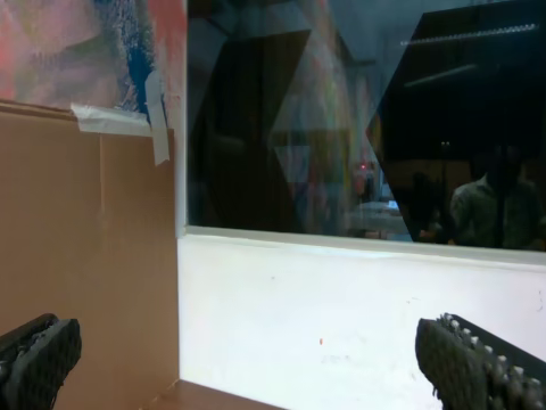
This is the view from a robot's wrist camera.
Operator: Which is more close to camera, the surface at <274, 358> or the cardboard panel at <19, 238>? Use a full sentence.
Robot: From the camera's viewpoint, the closer of the surface at <274, 358> and the cardboard panel at <19, 238> is the cardboard panel at <19, 238>.
